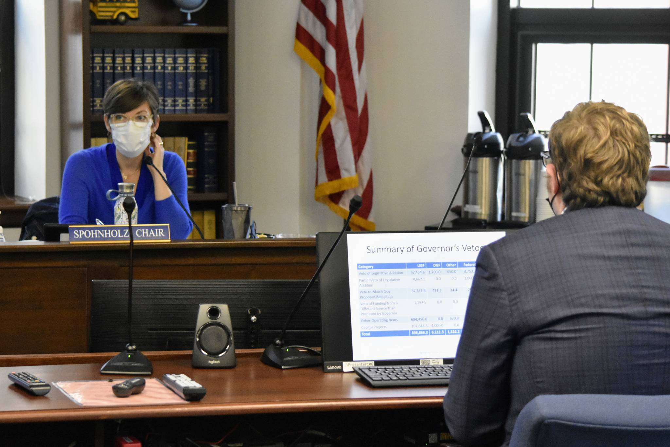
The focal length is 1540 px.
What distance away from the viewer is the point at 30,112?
7641mm

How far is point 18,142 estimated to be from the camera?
317 inches

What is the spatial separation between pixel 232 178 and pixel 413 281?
12.7 ft

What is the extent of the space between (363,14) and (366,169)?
29.2 inches

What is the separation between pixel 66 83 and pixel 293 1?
1152 millimetres

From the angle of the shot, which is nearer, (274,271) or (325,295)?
(325,295)

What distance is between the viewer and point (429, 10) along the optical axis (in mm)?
7305

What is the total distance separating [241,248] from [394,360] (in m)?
1.33

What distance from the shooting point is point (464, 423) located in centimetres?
246

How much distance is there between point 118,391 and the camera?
2756 mm

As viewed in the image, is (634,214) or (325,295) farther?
(325,295)

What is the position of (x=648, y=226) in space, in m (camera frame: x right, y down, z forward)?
(0.50, 0.00, 2.44)

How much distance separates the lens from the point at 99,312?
3449mm

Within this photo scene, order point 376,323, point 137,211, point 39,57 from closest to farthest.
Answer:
point 376,323 < point 137,211 < point 39,57

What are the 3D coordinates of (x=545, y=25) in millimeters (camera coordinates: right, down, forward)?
(1048, -985, 7648)

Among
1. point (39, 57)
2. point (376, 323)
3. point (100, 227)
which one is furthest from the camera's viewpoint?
point (39, 57)

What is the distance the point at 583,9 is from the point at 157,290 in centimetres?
457

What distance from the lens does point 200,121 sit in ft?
23.6

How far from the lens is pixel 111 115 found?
5.31m

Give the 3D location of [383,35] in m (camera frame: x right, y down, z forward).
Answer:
(0.23, -0.91, 7.41)

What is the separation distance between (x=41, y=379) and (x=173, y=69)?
14.6ft

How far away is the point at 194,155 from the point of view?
24.5ft

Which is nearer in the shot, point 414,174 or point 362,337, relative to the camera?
point 362,337
